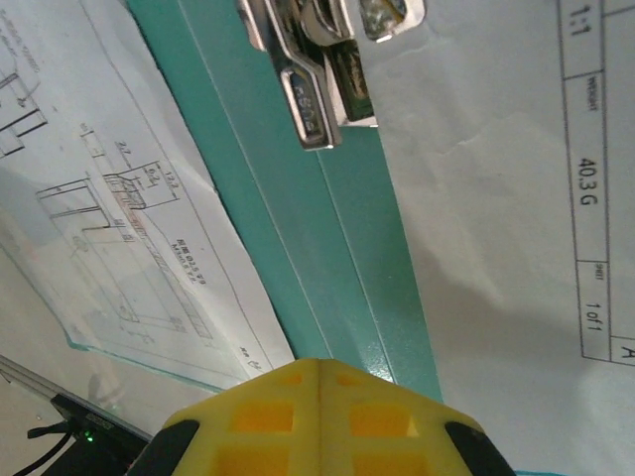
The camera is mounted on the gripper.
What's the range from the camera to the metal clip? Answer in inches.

The depth is 2.7 inches.

